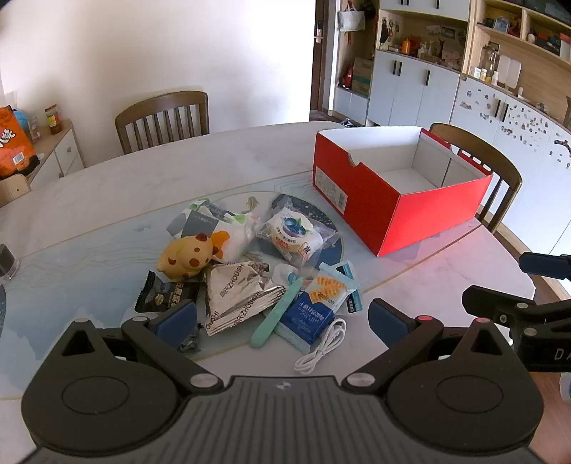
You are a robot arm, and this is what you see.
spatial distance the blueberry pastry bag at <294, 234> to the blue packet at <314, 309>: 10.6 centimeters.
the black snack packet at <166, 296> depth from viewpoint: 28.0 centimeters.
closest between the silver foil packet at <239, 296> and the blueberry pastry bag at <294, 234>: The silver foil packet.
Euclidean the marble table at <107, 186>–the black snack packet at <166, 296>: 40.3 centimeters.
depth of the yellow spotted toy at <187, 255>: 30.2 centimeters.
camera range to the marble table at <107, 186>: 50.8 centimeters.
